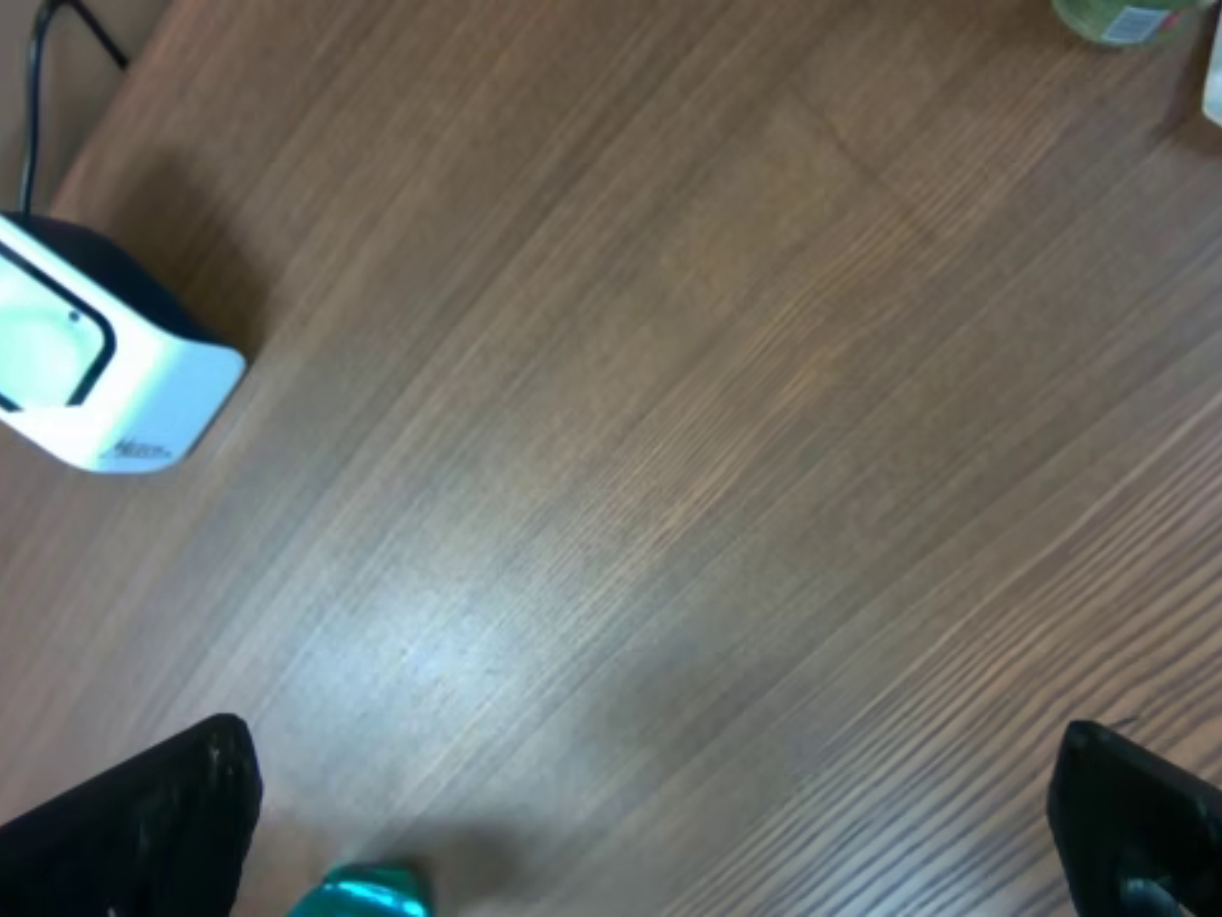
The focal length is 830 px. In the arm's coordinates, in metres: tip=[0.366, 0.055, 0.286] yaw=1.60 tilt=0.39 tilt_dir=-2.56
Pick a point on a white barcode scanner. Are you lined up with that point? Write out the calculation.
White barcode scanner: pixel (36, 319)
Where the gripper would land: (792, 468)
Error right in the image ≈ -0.342 m
Error up in the image ≈ 0.068 m
Image right, in the arm's axes = (cos(yaw), sin(yaw)) = (cos(1.60), sin(1.60)) = (-0.029, 1.000)
Image up, in the arm's axes = (-sin(yaw), cos(yaw)) = (-1.000, -0.029)
Move = error right · image right + error up · image up = -0.342 · (-0.029, 1.000) + 0.068 · (-1.000, -0.029) = (-0.058, -0.344) m
Target = tip + move = (0.366, 0.055) + (-0.058, -0.344) = (0.308, -0.289) m
Length of the move = √((-0.058)² + (-0.344)²) = 0.349 m
Lined up (within 0.02 m)? 0.349 ≥ 0.02, so no
